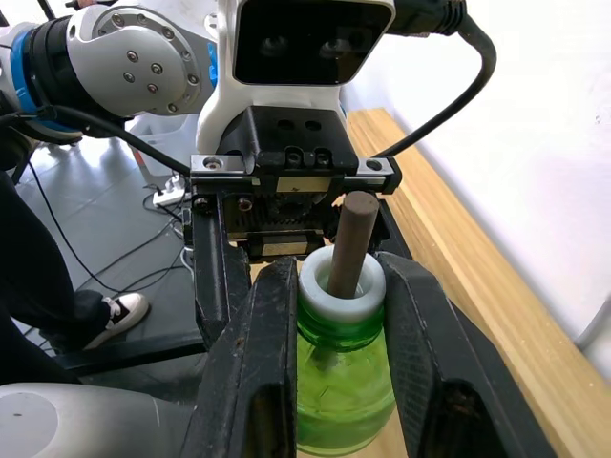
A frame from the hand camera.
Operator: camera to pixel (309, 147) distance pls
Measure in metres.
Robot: 0.131 metres
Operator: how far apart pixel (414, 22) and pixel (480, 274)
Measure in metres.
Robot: 0.284 metres
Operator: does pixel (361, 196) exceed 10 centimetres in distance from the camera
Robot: No
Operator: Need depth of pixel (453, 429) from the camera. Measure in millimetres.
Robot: 63 millimetres
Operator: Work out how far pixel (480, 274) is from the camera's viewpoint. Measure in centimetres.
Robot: 34.9 centimetres
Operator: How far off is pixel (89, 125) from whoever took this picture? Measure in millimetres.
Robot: 220 millimetres
